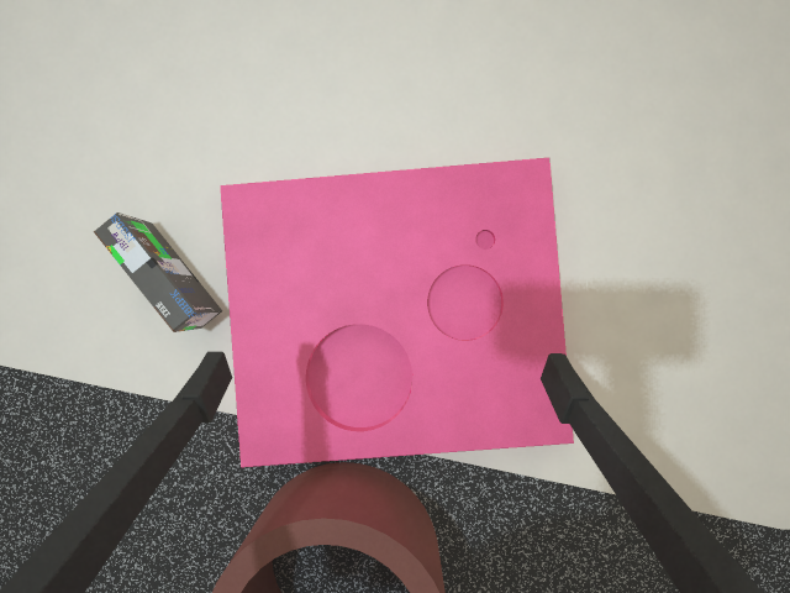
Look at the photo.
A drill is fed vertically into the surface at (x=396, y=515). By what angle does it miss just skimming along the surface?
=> about 0 deg
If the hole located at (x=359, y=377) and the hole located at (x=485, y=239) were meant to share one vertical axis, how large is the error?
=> about 9 cm
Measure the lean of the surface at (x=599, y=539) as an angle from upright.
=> about 90 deg
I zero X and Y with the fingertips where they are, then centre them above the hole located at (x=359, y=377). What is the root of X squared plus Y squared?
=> about 2 cm
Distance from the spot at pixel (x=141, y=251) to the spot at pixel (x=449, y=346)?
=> about 15 cm
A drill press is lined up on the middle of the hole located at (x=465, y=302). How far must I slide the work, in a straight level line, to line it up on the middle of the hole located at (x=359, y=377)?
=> about 6 cm
